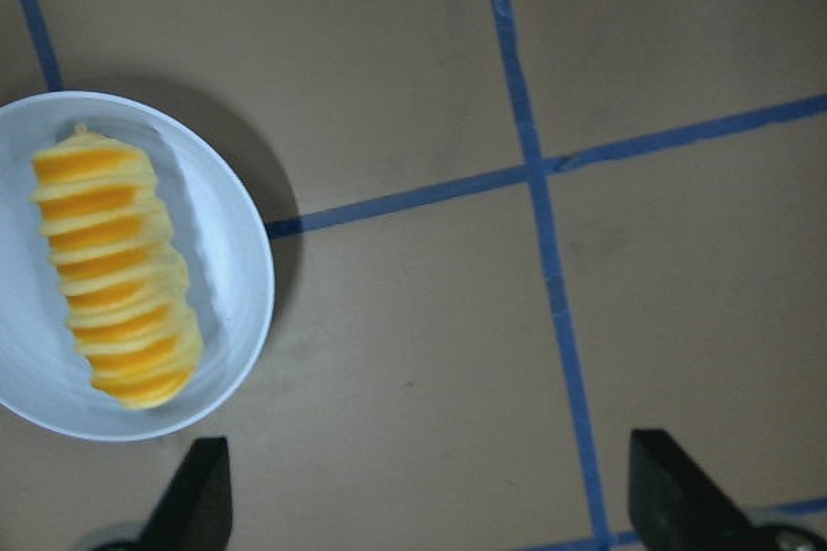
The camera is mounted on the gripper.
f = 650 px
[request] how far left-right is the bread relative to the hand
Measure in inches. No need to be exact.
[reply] 6 to the left
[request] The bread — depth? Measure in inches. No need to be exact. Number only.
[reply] 13
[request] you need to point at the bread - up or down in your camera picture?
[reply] up
